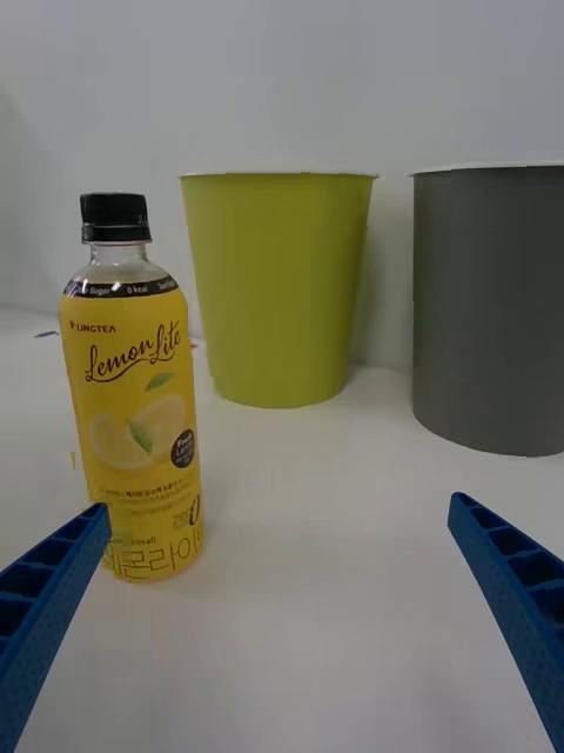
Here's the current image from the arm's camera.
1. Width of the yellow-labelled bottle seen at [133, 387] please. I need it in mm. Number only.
61
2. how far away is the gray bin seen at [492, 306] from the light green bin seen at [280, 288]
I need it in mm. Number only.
184
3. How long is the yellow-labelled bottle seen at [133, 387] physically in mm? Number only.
203
